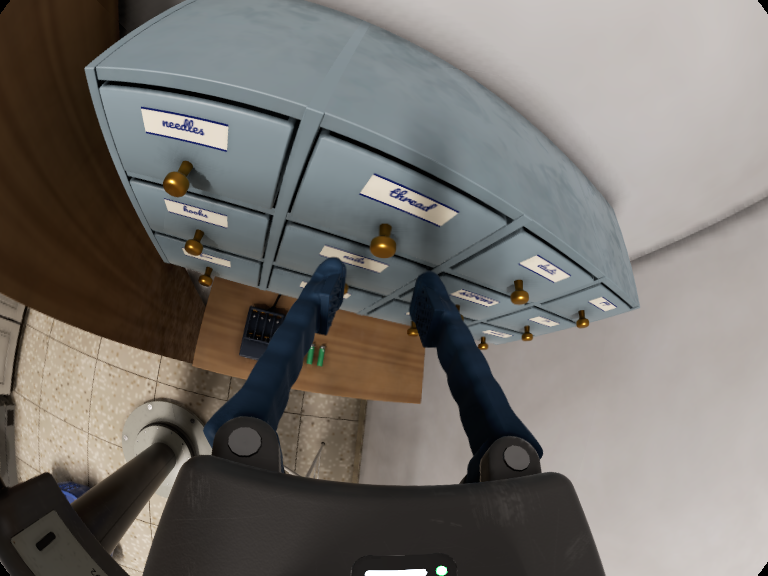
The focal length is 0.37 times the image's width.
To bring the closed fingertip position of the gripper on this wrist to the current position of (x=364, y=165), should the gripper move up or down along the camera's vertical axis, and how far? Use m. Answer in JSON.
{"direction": "up", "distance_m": 0.067}

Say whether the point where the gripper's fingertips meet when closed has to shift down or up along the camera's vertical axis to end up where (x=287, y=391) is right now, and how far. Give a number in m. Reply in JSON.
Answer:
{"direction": "down", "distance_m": 0.038}

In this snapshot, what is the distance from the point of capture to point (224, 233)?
223 mm

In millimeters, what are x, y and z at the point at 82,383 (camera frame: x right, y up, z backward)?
(-1613, -511, -835)

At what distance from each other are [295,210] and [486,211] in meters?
0.129

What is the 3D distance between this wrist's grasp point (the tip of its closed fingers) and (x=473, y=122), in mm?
141

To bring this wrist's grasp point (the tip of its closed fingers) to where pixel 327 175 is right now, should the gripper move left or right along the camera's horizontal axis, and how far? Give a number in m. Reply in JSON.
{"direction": "left", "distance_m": 0.029}

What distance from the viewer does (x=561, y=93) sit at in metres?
0.212

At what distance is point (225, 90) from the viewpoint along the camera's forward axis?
9.8cm

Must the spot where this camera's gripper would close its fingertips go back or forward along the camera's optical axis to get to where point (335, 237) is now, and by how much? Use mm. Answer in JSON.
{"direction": "forward", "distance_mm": 46}

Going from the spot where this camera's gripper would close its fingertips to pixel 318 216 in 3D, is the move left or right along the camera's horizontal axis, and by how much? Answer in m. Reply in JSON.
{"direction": "left", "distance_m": 0.043}

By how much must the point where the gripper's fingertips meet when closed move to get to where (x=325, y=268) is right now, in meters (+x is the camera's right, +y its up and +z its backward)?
(-0.030, 0.012, 0.020)

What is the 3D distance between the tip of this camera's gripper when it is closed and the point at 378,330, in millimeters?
593

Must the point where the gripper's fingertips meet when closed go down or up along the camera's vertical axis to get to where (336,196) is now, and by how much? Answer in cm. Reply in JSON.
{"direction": "up", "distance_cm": 5.8}

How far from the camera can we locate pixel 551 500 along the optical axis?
0.046 meters

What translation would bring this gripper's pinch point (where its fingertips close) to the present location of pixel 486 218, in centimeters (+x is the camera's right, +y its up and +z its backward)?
(7.0, 4.6, 0.3)

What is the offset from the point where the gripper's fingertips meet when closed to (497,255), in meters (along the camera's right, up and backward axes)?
(0.094, 0.027, -0.038)

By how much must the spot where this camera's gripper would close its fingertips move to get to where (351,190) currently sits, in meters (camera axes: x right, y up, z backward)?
(-0.016, 0.059, 0.013)

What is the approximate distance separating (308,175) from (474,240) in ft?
0.407

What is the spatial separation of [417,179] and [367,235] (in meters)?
0.071
